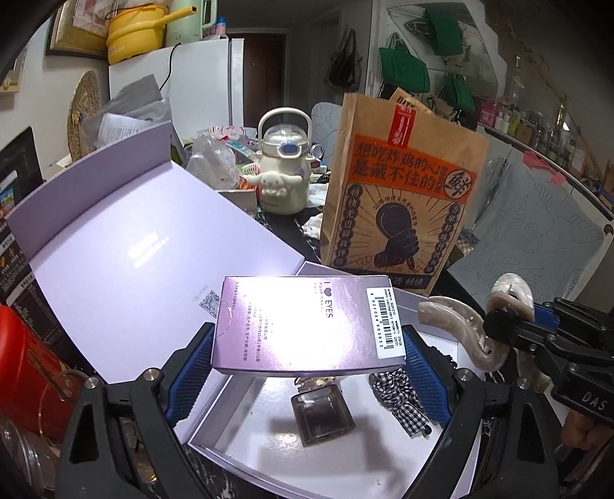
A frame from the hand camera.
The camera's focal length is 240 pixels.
Looking at the spot at pixel column 225, row 123 and the open lilac cardboard gift box seen at column 338, row 457, what sits nearer the lens is the open lilac cardboard gift box seen at column 338, row 457.
Of the spot at pixel column 371, row 150 and the flat purple carton seen at column 307, row 326, the one with the larger depth is the spot at pixel column 371, row 150.
As for the spot at pixel column 315, row 88 and the spot at pixel column 267, row 104, the farther away is the spot at pixel column 267, row 104.
Of the spot at pixel column 153, row 311 and the spot at pixel column 175, row 253, the one nearer the lens is the spot at pixel column 153, row 311.
